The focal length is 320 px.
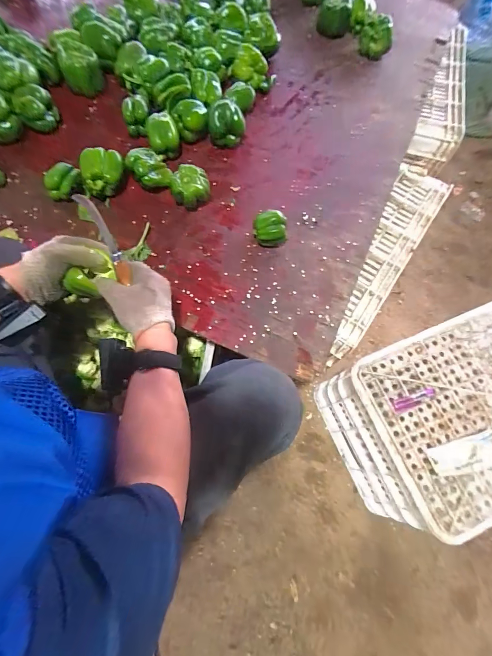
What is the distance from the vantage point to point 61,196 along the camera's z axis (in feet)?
2.072

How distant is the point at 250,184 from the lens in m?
0.682

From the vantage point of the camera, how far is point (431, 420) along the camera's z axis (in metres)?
0.610

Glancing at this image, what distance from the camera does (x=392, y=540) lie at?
2.579 ft

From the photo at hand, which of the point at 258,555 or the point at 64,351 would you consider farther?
the point at 258,555

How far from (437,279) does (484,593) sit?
816 mm

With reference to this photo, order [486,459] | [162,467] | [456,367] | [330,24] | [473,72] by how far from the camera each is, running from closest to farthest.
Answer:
[162,467], [486,459], [456,367], [330,24], [473,72]

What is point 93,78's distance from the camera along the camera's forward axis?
2.391 feet

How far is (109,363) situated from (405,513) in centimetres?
61.8

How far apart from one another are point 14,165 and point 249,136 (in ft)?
1.644

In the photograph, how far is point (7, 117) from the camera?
0.647 m

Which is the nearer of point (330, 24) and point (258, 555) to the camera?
point (258, 555)

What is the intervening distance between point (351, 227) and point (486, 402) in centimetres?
43.2

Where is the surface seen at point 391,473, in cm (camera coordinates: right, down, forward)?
(28.7, 28.8, 63.8)

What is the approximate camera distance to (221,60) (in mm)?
721

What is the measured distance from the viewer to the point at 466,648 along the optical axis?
0.703 metres

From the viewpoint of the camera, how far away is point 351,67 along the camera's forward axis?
80.9 cm

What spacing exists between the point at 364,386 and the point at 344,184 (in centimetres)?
42.9

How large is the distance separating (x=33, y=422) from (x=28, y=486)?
0.076m

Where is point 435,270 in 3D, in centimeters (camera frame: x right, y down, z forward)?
(60.6, -18.5, 103.4)

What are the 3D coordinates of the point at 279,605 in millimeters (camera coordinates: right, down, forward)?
(74, 620, 722)

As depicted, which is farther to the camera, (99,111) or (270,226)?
(99,111)

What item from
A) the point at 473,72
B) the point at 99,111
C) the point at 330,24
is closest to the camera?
the point at 99,111
